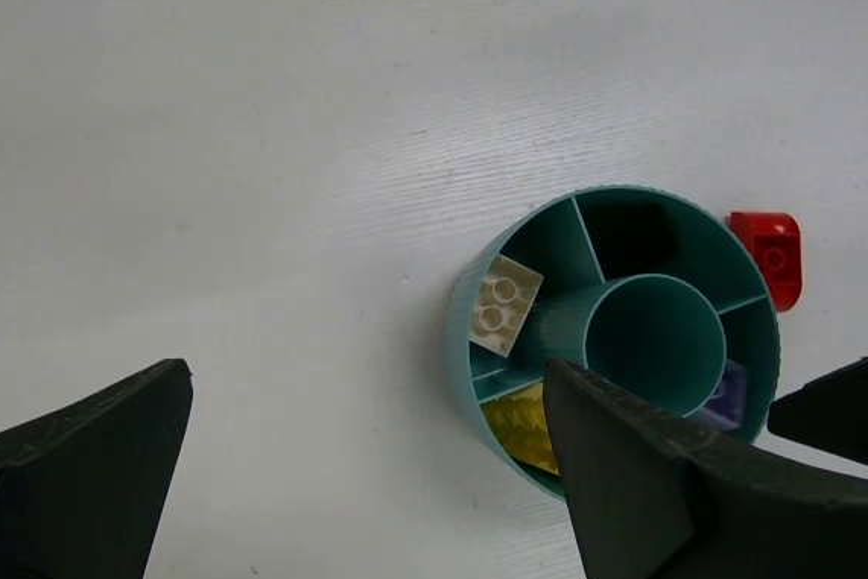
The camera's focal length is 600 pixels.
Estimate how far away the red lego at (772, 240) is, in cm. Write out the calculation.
Actual size ≈ 5.2 cm
Endpoints: (757, 213), (800, 289)
Size in the image = sqrt((800 - 757)^2 + (289 - 213)^2) = 87 px
Depth = focal length * actual size / size in the image = 600 * 5.2 / 87 = 35.9 cm
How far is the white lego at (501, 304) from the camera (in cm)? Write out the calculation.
Actual size ≈ 4.7 cm
Endpoints: (482, 345), (521, 264)
Size in the image = sqrt((521 - 482)^2 + (345 - 264)^2) = 90 px
Depth = focal length * actual size / size in the image = 600 * 4.7 / 90 = 31.3 cm
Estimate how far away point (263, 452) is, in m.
0.342
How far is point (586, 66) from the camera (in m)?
0.370
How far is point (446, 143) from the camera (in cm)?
36.0
